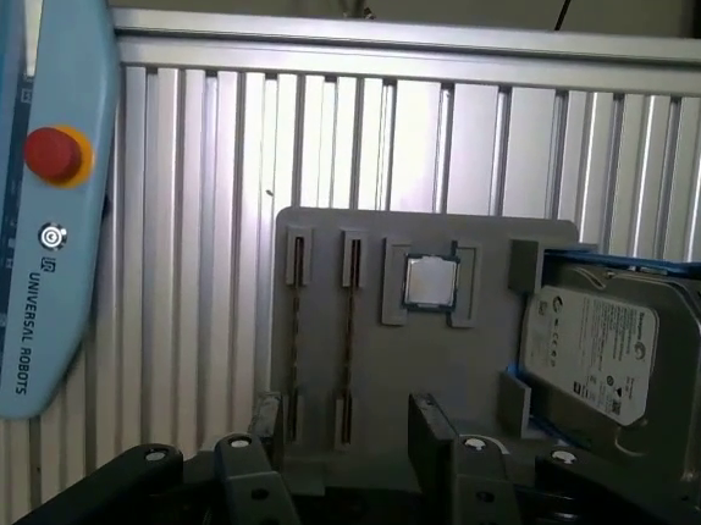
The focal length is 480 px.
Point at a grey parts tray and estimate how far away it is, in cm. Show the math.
Location: (357, 347)
Opposite edges: (273, 331), (518, 342)
Apparent size = √((518 - 273)² + (342 - 331)²) = 245 px
Physical size ≈ 17.0 cm
Distance from the camera = focal length · physical size / apparent size = 480 · 17.0 / 245 = 33.3 cm
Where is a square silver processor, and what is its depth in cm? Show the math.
Location: (430, 275)
Opposite edges: (428, 309), (432, 256)
Apparent size = √((432 - 428)² + (309 - 256)²) = 53 px
Physical size ≈ 3.6 cm
Distance from the camera = focal length · physical size / apparent size = 480 · 3.6 / 53 = 32.6 cm
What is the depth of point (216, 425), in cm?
34.3
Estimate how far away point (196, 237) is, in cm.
33.1
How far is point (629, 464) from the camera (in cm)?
22.4
